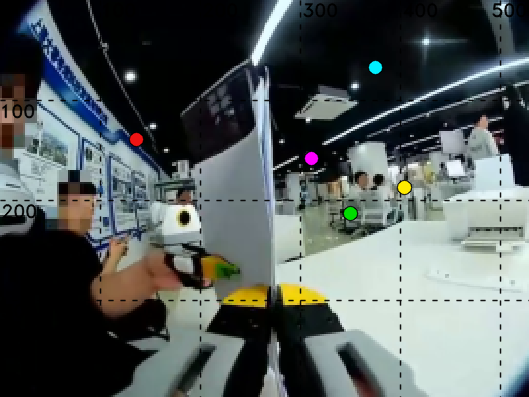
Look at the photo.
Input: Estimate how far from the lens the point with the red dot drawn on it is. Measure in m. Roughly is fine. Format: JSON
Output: {"value_m": 3.3}
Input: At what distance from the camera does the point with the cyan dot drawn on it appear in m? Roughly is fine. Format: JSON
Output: {"value_m": 2.3}
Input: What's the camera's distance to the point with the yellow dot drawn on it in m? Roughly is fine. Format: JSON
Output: {"value_m": 2.7}
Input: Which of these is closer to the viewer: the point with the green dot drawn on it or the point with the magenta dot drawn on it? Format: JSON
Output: {"value": "point with the green dot drawn on it"}
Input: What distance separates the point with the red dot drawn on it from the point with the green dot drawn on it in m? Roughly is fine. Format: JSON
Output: {"value_m": 4.6}
